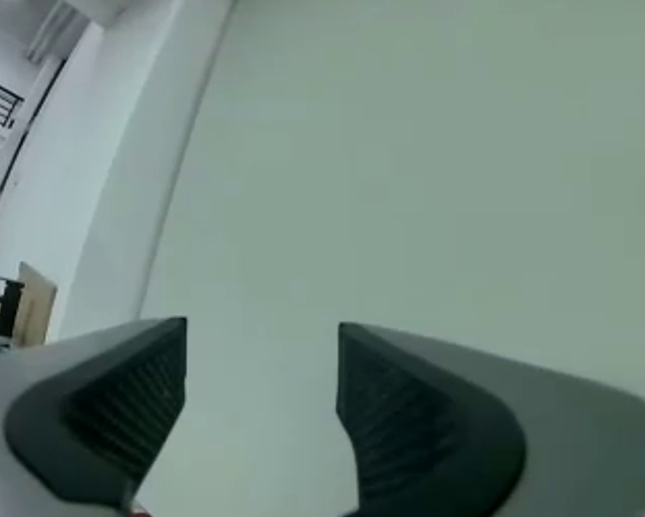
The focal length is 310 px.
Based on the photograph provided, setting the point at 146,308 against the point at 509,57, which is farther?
the point at 146,308

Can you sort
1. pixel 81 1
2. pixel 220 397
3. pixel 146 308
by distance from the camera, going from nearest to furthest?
pixel 220 397 < pixel 146 308 < pixel 81 1

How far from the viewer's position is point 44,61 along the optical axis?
3997mm

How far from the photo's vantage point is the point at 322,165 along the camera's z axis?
623 millimetres

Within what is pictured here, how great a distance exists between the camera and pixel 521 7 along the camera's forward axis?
0.46 meters

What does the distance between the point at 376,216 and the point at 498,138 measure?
245 mm

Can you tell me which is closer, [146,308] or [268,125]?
[268,125]

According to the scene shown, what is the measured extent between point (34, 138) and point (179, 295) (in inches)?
90.26

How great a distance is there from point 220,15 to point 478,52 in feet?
3.36

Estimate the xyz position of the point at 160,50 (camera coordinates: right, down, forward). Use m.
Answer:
(-0.511, -0.650, 0.759)

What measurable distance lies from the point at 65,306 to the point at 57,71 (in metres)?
6.87

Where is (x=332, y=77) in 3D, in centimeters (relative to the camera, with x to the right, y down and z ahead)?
(3.8, -41.5, 65.3)

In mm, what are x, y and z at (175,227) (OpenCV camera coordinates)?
(-409, -74, 814)

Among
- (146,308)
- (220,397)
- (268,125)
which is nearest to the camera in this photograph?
(220,397)

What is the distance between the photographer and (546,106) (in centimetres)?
43.6

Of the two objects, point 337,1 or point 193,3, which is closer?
point 337,1

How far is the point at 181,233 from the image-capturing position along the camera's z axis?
0.79m

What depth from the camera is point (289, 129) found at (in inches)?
27.02

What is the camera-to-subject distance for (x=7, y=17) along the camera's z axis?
9.381 ft

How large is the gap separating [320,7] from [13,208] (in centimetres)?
211.2

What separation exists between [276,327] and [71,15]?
6.25 m

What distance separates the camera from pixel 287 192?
2.142 feet

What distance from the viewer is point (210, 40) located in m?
0.93
